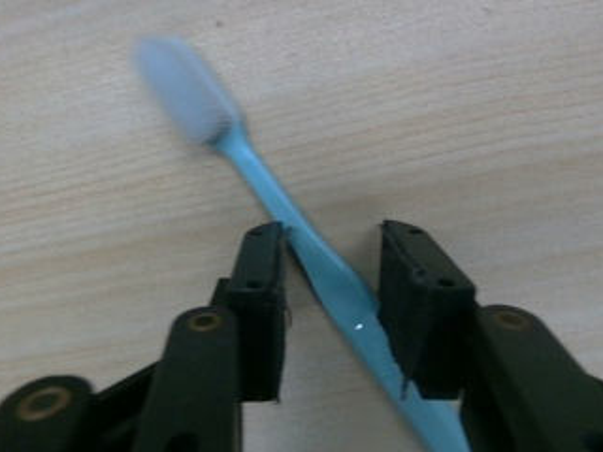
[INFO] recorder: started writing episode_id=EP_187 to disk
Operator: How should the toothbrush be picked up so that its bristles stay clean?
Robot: Grip it by the handle and avoid touching the bristles.
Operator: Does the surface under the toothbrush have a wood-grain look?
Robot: Yes, the surface has a pale wood-grain pattern.
Operator: From where this photo was taken, how far away is the point at (466,32)?
Robot: 10.1 cm.
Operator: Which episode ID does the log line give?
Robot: EP_187
Operator: What's the range from the camera to the light-blue plastic toothbrush @ (313,255)?
Robot: 10.4 cm.
Operator: What is the direct line distance between the light-blue plastic toothbrush @ (313,255) and the point at (308,302)?
Robot: 1.6 cm.
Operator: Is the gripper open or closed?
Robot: It is open.
